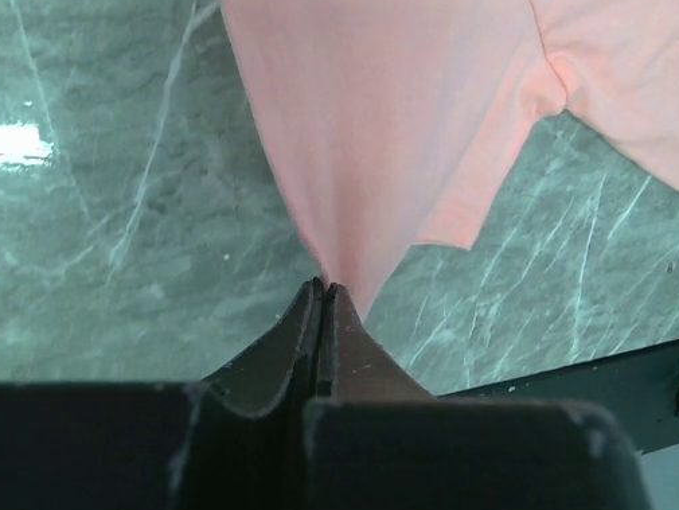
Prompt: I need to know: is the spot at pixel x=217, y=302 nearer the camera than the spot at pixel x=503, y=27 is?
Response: no

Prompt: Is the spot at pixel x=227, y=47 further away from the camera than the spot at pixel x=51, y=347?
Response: no

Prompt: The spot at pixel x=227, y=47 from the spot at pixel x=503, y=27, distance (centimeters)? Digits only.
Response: 11.0

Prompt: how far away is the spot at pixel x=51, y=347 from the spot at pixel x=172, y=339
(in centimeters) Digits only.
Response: 5.1

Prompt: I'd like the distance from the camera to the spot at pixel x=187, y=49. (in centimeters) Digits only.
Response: 19.9

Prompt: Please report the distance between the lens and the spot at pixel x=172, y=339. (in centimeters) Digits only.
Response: 25.5

